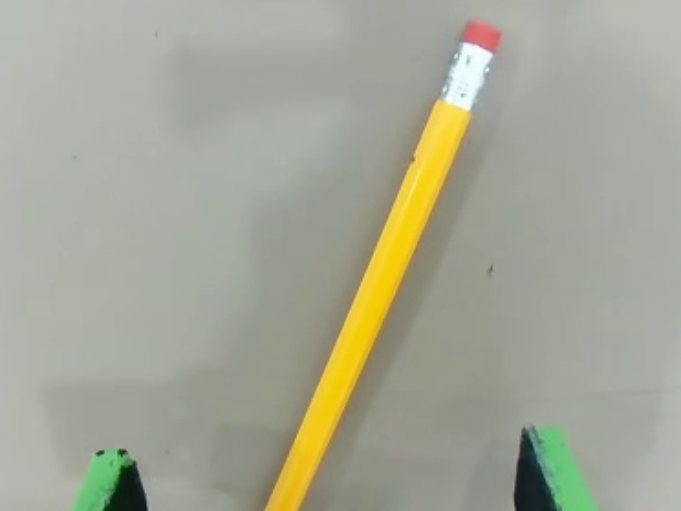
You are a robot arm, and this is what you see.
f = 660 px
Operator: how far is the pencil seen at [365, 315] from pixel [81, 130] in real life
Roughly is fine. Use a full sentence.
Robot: The distance of pixel [81, 130] from the pencil seen at [365, 315] is about 7 cm.
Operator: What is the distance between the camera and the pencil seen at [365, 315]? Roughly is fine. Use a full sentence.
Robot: The distance between the lens and the pencil seen at [365, 315] is 14 cm.
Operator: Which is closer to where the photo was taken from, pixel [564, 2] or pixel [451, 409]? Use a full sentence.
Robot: Of pixel [564, 2] and pixel [451, 409], the shallower in depth is pixel [564, 2].
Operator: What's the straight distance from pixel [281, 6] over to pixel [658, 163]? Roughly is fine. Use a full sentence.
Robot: distance from pixel [281, 6] to pixel [658, 163] is roughly 9 cm
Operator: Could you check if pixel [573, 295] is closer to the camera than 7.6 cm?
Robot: Nope
